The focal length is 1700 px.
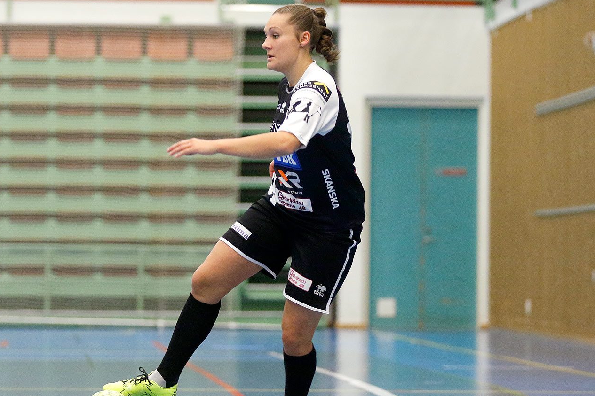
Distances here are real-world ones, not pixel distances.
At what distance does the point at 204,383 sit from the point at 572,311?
9.54m

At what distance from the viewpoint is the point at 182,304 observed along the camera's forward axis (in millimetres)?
23857

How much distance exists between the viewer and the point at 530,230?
22.6 m

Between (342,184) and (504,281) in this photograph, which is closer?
(342,184)

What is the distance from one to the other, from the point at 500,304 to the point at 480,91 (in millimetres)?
3184

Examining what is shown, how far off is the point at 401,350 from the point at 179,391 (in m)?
7.22

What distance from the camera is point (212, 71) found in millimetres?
24802

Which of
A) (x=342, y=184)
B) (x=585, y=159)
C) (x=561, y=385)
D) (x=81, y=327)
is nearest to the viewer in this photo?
(x=342, y=184)

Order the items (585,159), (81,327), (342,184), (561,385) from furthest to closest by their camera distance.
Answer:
(81,327) → (585,159) → (561,385) → (342,184)

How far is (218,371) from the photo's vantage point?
13.1 metres

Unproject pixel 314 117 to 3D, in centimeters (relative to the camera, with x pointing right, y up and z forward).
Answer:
(7, 31, 661)

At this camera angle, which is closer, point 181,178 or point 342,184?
point 342,184

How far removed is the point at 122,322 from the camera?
78.9 feet

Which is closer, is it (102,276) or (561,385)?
(561,385)

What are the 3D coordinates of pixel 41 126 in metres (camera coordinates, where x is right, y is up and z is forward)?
(-3.70, 1.03, 24.55)

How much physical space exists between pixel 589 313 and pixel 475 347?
1.89 m

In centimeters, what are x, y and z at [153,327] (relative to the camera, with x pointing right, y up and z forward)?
(-204, -183, 2407)

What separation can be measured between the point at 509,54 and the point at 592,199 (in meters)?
5.01

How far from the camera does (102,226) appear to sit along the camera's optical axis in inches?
963

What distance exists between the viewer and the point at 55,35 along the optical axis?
80.7 feet

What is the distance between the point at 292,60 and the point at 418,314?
18150 mm

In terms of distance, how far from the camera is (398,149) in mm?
25108

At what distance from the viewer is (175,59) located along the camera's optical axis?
81.3 feet
